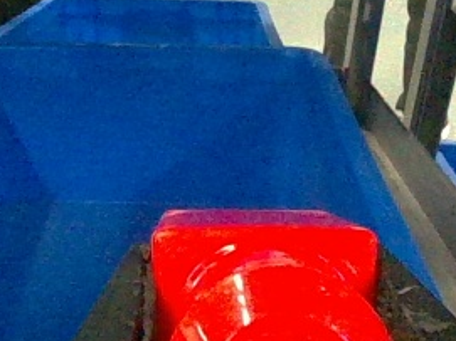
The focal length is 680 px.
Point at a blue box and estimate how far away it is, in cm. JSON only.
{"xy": [66, 19], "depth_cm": 105.3}
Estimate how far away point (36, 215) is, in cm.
64.3
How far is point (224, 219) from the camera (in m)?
0.094
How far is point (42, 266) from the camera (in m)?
0.577
